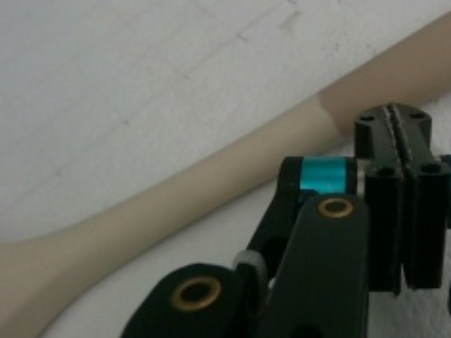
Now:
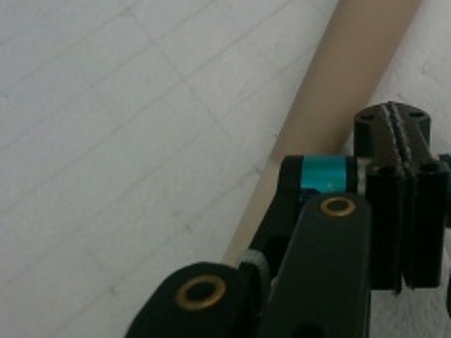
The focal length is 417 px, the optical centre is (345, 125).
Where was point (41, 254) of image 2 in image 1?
[65, 105]
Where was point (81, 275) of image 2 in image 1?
[99, 113]
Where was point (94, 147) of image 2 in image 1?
[106, 35]
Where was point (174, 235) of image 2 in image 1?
[175, 78]
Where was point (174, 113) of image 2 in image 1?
[170, 7]
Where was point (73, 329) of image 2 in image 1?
[95, 146]
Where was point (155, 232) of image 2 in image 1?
[160, 78]
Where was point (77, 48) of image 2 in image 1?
out of view
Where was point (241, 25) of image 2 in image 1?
out of view
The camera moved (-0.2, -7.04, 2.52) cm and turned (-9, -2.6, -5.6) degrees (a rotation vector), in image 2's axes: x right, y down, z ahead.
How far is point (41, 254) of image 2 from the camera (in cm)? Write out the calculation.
Same point in image 1: (65, 105)
Lens distortion: small
With the camera's turn undone = (65, 105) rotated by (9, 2.6, 5.6) degrees = (92, 13)
Parallax in y = 13 − 254 = -241 px
Pixels from centre = 13 − 125 = -112 px
Depth = (focal length × move down − pixels from centre × move ahead) / parallax = (417 × (-7.04) − (-112) × 2.52) / (-241) = (-2935.68 − (-282.24)) / (-241) = -2653.44 / (-241) = 11.0 cm
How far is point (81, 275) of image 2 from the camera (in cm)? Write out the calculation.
Same point in image 1: (99, 113)
Lens distortion: small
With the camera's turn undone = (99, 113) rotated by (9, 2.6, 5.6) degrees = (124, 25)
Parallax in y = 25 − 275 = -250 px
Pixels from centre = 25 − 125 = -100 px
Depth = (focal length × move down − pixels from centre × move ahead) / parallax = (417 × (-7.04) − (-100) × 2.52) / (-250) = (-2935.68 − (-252)) / (-250) = -2683.68 / (-250) = 10.7 cm
